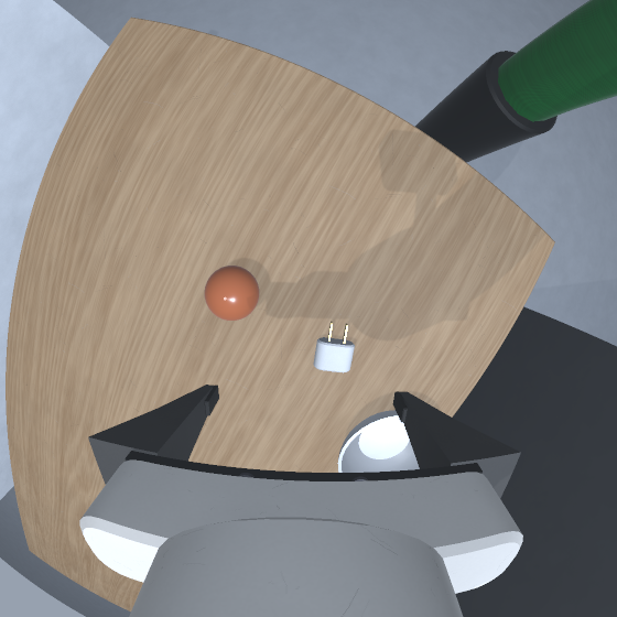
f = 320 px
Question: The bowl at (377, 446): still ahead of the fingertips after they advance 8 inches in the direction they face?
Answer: No.

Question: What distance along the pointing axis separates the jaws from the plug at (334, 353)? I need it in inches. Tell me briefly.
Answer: 3.7 inches along the approach axis.

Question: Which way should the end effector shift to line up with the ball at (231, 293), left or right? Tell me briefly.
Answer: left

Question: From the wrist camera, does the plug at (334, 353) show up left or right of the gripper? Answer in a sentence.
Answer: For the plug at (334, 353), it's right.

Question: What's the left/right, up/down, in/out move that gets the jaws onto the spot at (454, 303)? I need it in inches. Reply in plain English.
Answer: Roughly 5.2 inches to the right, 1.0 inches up and 4.4 inches forward.

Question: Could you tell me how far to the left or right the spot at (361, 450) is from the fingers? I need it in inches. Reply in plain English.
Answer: 2.1 inches to the right to line up with the spot at (361, 450).

